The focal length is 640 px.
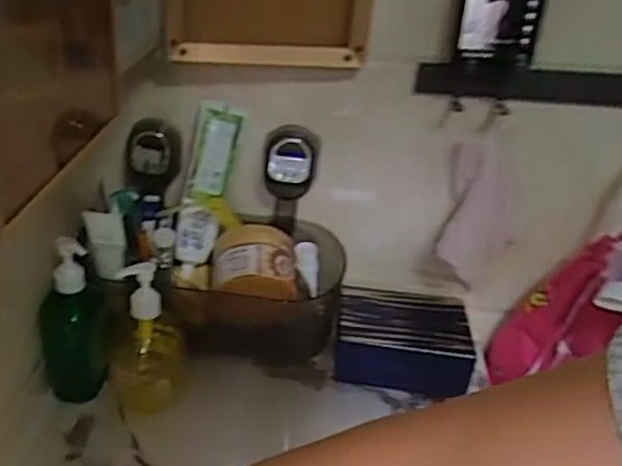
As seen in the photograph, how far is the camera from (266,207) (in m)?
0.826

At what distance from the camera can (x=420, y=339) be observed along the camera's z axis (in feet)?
2.556

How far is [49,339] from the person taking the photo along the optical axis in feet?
2.247

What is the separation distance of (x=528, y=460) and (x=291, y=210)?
545 millimetres

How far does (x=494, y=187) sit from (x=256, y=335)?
1.047 ft

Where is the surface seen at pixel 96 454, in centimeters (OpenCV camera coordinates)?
(-22.0, 22.9, 62.4)

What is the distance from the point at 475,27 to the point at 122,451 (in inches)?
22.44

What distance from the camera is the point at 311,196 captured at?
79.3cm

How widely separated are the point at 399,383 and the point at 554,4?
434 millimetres

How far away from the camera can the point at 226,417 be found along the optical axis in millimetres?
697

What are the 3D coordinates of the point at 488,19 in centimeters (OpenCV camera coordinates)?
(17.8, -21.9, 70.4)

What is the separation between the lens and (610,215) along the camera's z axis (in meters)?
0.782

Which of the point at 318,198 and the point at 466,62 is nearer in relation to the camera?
the point at 466,62

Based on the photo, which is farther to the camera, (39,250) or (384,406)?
(384,406)

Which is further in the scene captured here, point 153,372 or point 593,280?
point 593,280

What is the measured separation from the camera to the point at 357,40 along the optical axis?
0.983m

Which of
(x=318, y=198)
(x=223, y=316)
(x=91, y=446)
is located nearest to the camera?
(x=91, y=446)

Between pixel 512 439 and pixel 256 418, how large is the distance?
0.450 meters

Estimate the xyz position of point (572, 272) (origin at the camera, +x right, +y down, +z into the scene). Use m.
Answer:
(0.290, 0.046, 0.781)

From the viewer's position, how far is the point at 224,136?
2.516ft

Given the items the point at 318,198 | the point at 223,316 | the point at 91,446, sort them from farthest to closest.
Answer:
the point at 318,198, the point at 223,316, the point at 91,446

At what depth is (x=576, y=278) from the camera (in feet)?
2.571

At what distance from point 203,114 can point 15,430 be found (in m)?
0.432
